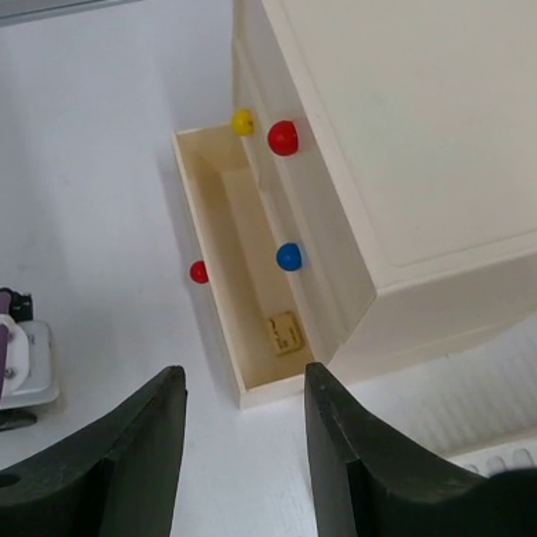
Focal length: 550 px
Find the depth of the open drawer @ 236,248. 492 millimetres
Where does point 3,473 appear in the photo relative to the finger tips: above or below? Below
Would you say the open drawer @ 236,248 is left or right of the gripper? Left
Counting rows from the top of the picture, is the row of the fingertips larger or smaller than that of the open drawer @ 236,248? Larger
